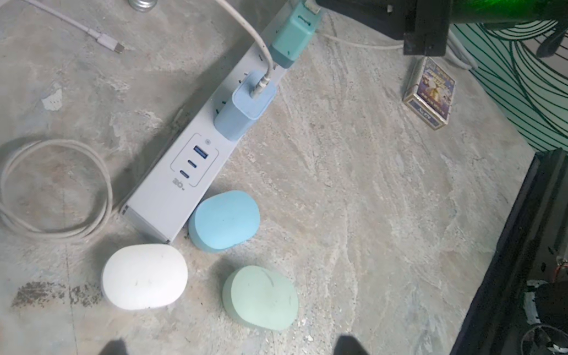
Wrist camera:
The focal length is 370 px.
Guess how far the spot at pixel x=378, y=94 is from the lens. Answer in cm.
The camera is 49.1 cm from the spot at pixel x=378, y=94.
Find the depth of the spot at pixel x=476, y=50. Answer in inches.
Around 26.6 in.
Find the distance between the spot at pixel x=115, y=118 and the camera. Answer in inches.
Its depth is about 11.7 in.
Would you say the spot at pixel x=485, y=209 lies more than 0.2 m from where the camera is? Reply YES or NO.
YES
